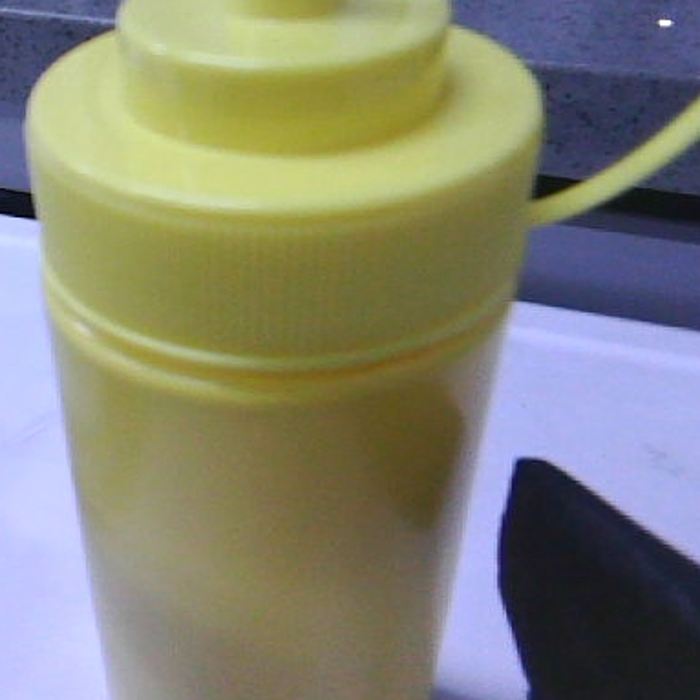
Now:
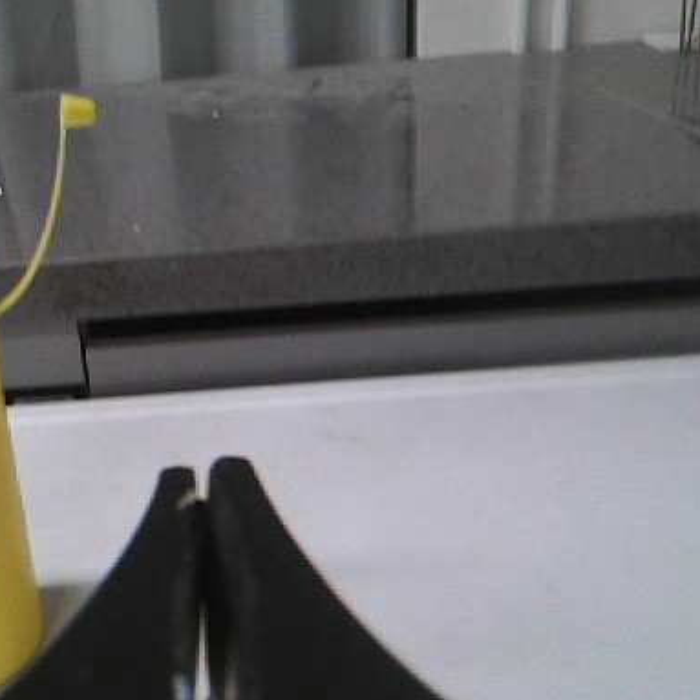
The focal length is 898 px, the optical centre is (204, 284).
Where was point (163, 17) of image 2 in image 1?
out of view
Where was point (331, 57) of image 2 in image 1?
out of view
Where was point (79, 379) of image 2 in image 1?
hidden
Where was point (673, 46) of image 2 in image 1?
out of view
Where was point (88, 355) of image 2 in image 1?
hidden
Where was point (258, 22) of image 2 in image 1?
out of view
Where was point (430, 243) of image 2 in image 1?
out of view
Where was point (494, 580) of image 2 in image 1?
out of view
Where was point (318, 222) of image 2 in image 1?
out of view
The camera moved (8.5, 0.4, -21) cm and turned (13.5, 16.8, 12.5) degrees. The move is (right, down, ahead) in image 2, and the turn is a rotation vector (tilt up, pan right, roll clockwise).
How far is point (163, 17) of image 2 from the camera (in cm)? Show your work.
In image 1: out of view, so can't triangulate
Depth ≈ 109.0 cm
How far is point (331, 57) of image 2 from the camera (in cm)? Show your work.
In image 1: out of view, so can't triangulate
Depth ≈ 114.6 cm
